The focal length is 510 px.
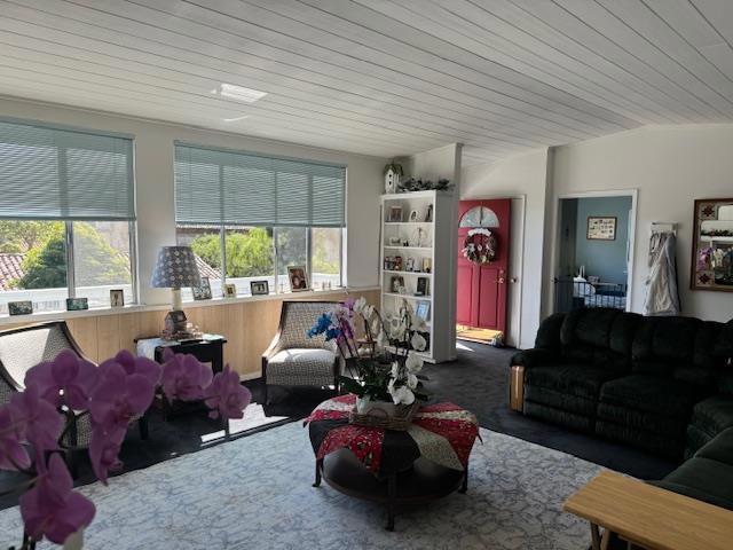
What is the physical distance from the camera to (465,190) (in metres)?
7.44

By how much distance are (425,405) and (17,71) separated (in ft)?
11.0

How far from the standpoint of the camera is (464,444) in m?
2.80

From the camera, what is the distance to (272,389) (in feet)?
16.2

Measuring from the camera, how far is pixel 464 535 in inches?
102

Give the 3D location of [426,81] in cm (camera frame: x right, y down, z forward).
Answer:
(46, -146, 388)

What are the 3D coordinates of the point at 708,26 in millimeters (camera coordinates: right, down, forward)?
(1776, -1288, 2658)

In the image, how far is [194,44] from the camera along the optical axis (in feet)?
9.61

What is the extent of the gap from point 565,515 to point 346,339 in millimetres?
1522

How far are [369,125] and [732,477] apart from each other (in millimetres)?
3856

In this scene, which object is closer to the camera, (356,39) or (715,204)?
(356,39)

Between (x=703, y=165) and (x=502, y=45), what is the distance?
132 inches

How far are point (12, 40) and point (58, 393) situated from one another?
118 inches

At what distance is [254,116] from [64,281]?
2.06 m

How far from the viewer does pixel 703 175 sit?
5.23 m

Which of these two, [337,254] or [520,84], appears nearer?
[520,84]

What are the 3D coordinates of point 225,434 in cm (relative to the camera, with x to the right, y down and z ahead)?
(-106, 119, 382)

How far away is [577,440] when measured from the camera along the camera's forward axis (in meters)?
3.80

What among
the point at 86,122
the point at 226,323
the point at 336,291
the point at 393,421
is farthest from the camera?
the point at 336,291

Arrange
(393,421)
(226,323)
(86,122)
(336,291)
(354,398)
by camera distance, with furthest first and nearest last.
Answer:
(336,291) > (226,323) > (86,122) > (354,398) > (393,421)

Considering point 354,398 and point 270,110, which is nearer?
point 354,398

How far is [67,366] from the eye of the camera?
0.64 meters

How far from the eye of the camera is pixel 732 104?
4.29m
